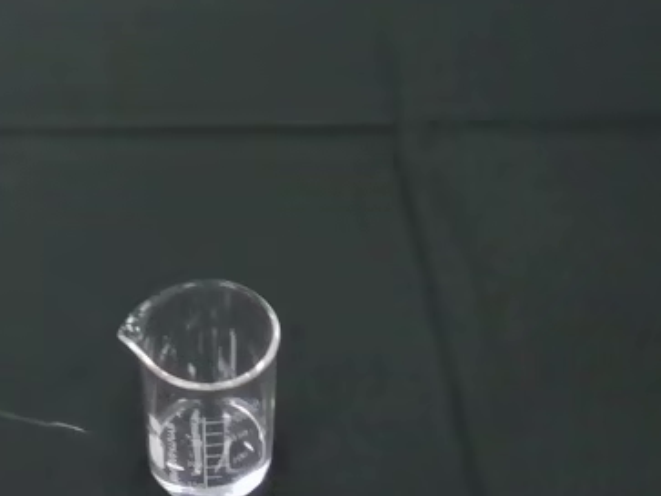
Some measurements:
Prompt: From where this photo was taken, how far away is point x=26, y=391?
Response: 23.9 inches.

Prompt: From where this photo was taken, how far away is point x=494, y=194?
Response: 29.6 inches.

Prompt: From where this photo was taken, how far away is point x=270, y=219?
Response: 28.3 inches.

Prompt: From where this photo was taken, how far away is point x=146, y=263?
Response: 27.0 inches.

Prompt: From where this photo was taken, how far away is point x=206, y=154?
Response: 30.1 inches.

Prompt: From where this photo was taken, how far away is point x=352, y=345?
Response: 25.4 inches.

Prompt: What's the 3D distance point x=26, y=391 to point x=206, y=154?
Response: 8.9 inches.

